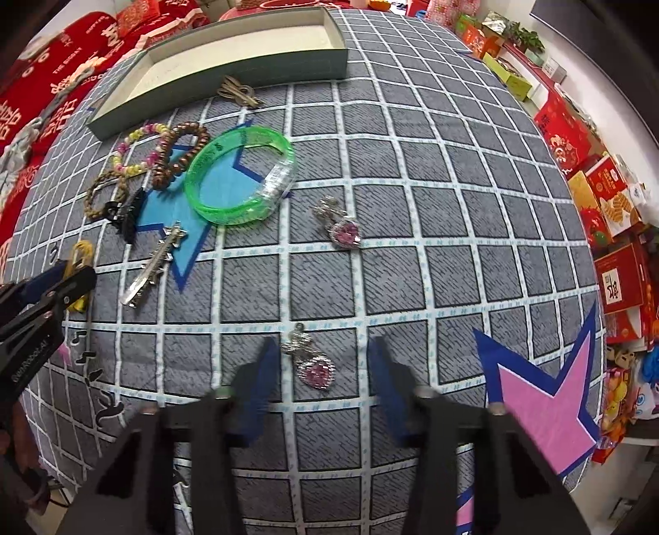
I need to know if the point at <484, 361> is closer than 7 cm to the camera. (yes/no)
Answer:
no
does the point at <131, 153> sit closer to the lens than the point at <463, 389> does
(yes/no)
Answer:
no
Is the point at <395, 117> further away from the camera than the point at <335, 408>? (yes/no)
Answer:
yes
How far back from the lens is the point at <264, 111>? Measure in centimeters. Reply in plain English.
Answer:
Maybe 15.7 cm.
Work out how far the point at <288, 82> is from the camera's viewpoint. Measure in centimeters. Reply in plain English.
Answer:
16.8 cm or so.
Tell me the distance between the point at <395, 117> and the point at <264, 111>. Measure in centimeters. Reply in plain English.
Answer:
Best guess: 9.8 cm.
